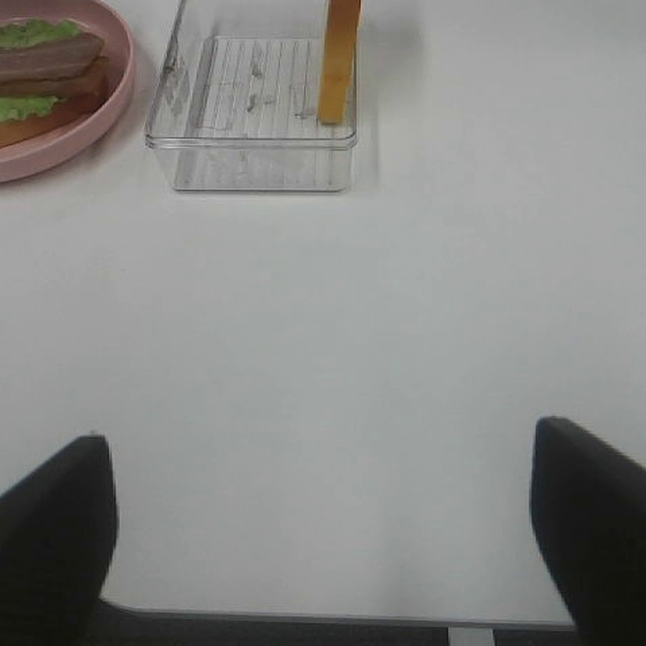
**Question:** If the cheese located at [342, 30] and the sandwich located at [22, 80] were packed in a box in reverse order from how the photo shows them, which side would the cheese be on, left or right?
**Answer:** left

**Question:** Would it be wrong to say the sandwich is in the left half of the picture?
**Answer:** no

